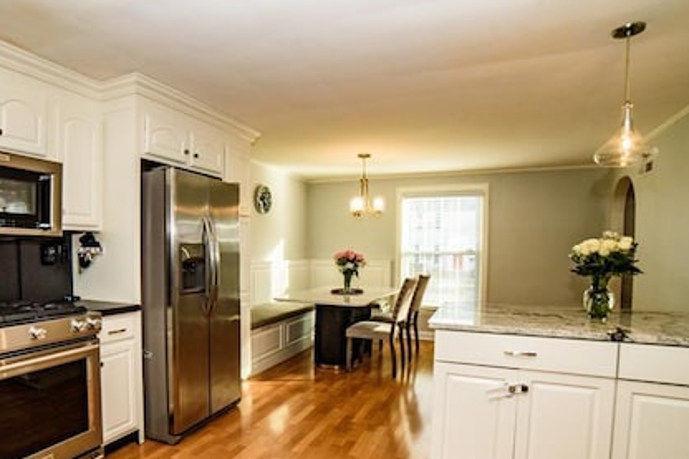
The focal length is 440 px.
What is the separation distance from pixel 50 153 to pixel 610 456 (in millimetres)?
3275

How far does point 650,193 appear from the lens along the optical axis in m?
4.37

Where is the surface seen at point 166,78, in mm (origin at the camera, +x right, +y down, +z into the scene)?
(-1138, -941, 2714)

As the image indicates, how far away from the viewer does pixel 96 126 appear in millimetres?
2694

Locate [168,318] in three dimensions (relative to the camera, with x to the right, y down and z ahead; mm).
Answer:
(-1136, 575, 2625)

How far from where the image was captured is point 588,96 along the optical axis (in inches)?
137

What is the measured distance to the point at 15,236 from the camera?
2.18 metres

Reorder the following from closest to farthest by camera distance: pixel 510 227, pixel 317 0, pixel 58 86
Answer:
pixel 317 0 → pixel 58 86 → pixel 510 227

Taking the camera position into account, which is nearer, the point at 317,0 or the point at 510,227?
the point at 317,0

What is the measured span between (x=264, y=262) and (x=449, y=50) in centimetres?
378

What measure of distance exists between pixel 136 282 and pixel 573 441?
99.9 inches

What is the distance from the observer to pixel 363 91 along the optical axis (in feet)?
10.3

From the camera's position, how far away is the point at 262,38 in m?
2.29

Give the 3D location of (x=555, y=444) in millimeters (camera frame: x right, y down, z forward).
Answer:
(974, 1030, 2175)

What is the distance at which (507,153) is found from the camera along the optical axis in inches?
210

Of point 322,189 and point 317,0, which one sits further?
point 322,189

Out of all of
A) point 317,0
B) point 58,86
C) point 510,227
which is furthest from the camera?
point 510,227

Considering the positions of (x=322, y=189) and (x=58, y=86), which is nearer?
(x=58, y=86)

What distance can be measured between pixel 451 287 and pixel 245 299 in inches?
143

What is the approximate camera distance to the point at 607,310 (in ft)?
8.42

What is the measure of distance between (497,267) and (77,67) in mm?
5466

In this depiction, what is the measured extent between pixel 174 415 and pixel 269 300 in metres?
3.10

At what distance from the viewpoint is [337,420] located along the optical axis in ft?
10.5
